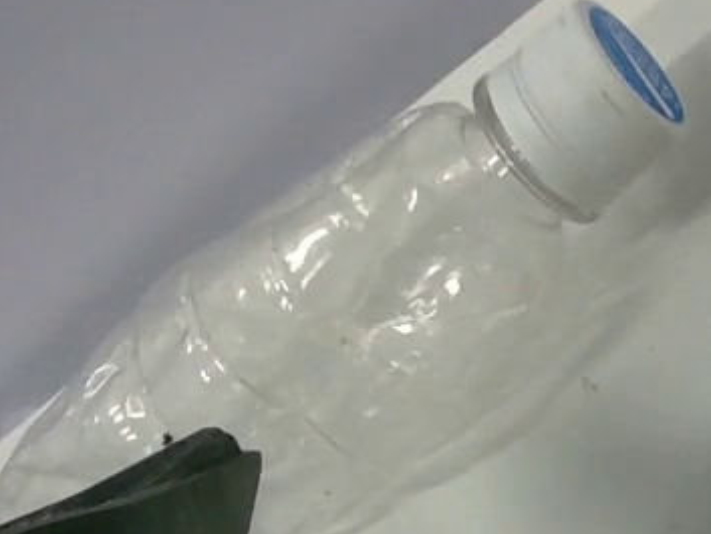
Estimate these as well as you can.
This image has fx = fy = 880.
### Check: pixel (407, 444) nearer than 40 cm to camera? Write 1 for yes and 0 for no.
1

### Measure pixel (709, 301) to pixel (131, 220), straight line.
20.0 cm

### Given pixel (651, 422) and pixel (131, 220), return the one farther from the camera.
pixel (131, 220)

### Please tell me the depth of pixel (375, 113) as seen from the camera.
25.7 cm

### If I drew a straight line from pixel (232, 444) to pixel (375, 113), how long would it be?
13.6 cm

### What's the distance from my viewpoint to pixel (709, 301)?
15.3 cm

### depth of pixel (379, 488) relative to pixel (232, 444), how much more
7.1 cm

